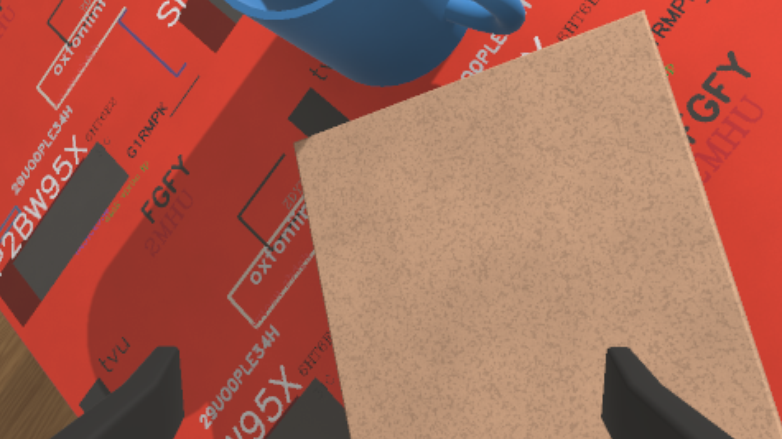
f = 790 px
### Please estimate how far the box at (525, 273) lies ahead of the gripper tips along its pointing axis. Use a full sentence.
In the pointing direction, the distance still to close between the jaws and the box is 76 millimeters.

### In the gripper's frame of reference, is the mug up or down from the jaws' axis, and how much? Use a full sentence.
To bring the jaws onto the mug vertically in the wrist view, the gripper should travel 73 millimeters up.

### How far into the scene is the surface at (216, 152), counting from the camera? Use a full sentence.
The surface at (216, 152) appears at a camera distance of 361 millimeters.

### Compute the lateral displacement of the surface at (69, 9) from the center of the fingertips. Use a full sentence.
The lateral offset of the surface at (69, 9) from the gripper fingertips is 169 millimeters to the left.

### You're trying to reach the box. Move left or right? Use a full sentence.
With the gripper as reference, the box sits to the right.

